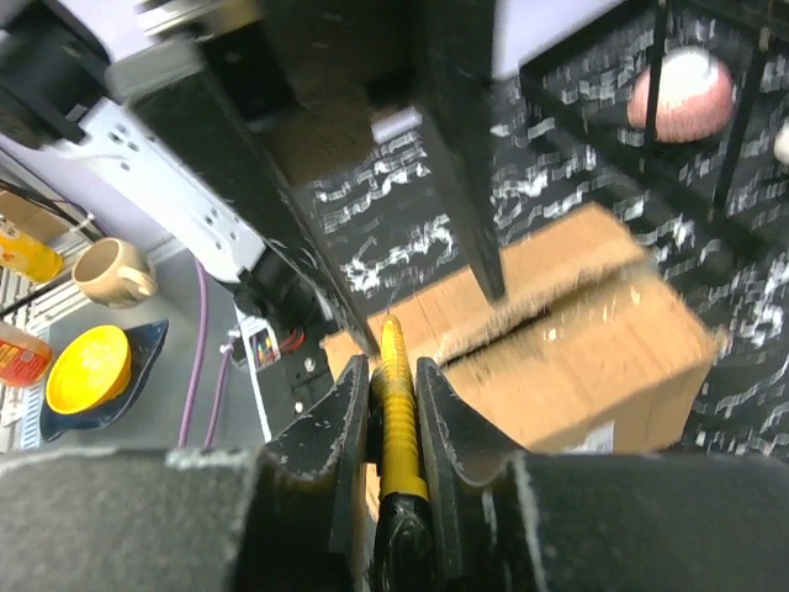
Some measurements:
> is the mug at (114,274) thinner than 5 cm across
Nope
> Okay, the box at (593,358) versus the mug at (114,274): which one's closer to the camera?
The box
